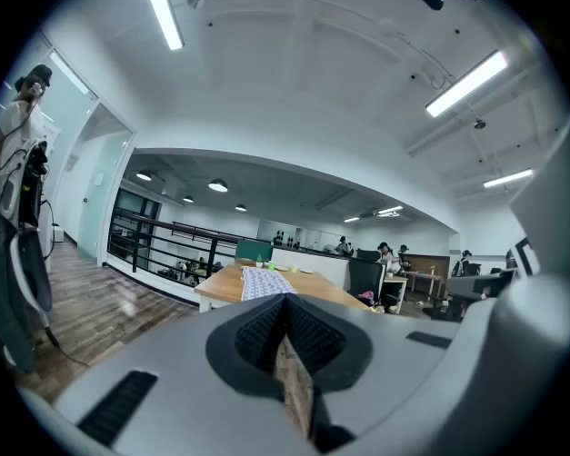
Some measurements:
Say the depth of the towel at [262, 282]. Tell me briefly. Answer: About 0.89 metres.
Kindly provide the distance between the spot at [341, 114] and the towel at [262, 282]. Answer in a sentence. Answer: I'd say 3.00 metres.
Can you see whether the spot at [369, 163] or the spot at [301, 271] is farther from the camera? Answer in a sentence. Answer: The spot at [369, 163] is farther.
How far does the spot at [203, 155] lie from the point of view of this shot? Tell me briefly. Answer: About 1.86 metres from the camera.
Check whether the distance from the camera to the spot at [322, 269] exceeds 0.8 metres. (Y/N) Answer: Y
How far apart, point to point, are the spot at [301, 271] and the spot at [369, 163]? Tell me briefly. Answer: roughly 2.14 metres
